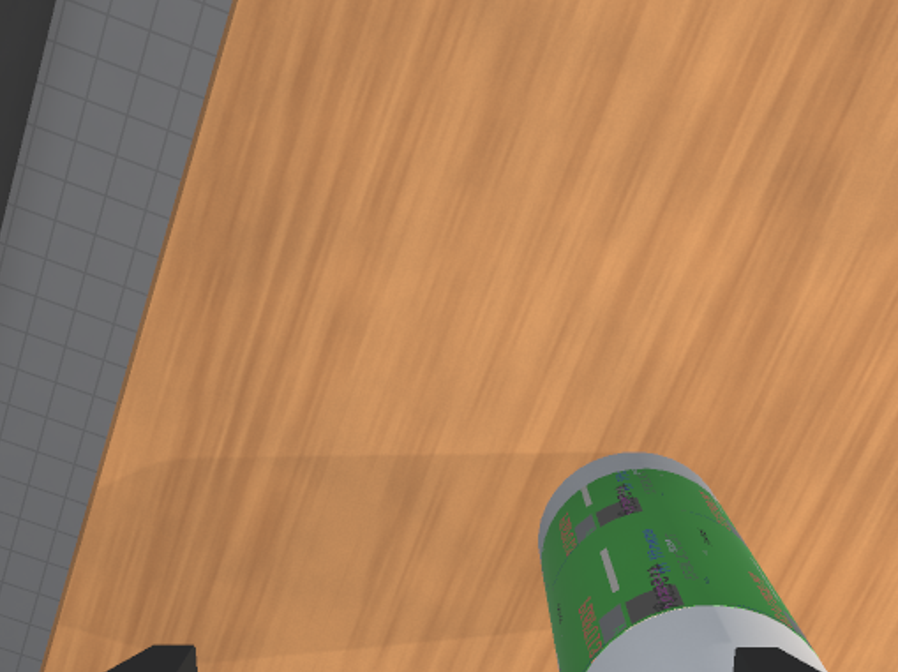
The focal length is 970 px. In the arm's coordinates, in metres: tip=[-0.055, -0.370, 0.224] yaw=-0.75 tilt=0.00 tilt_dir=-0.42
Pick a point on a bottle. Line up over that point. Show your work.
Bottle: pixel (657, 632)
Where the gripper would land: (462, 368)
Gap right in the picture ≈ 0.043 m
Gap up in the picture ≈ -0.031 m
Picture right, in the arm's axes = (cos(yaw), sin(yaw)) = (cos(-0.75), sin(-0.75)) = (0.732, -0.682)
Picture up, in the arm's axes = (-sin(yaw), cos(yaw)) = (0.682, 0.732)
Move = gap right * picture right + gap up * picture up = 0.043 * (0.732, -0.682) + (-0.031) * (0.682, 0.732) = (0.010, -0.052) m
New position = tip + move = (-0.055, -0.370) + (0.010, -0.052) = (-0.045, -0.422) m
Distance to move = sqrt(0.010^2 + (-0.052)^2) = 0.053 m
Lined up to begin with (within 0.02 m)? 0.053 >= 0.02, so no
